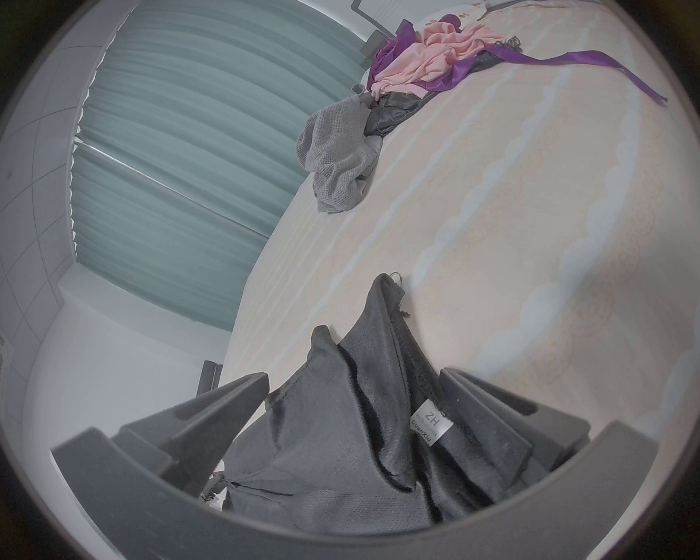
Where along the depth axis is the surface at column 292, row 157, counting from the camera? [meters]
Close to 1.204 meters.
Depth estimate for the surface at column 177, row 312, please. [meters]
1.841 meters, roughly.
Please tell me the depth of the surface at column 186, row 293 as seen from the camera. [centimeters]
171.5 centimeters from the camera.
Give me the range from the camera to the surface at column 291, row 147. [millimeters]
1162 millimeters.
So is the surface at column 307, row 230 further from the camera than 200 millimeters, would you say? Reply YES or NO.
YES
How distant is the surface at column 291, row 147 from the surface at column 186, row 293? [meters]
They're about 1.873 meters apart.
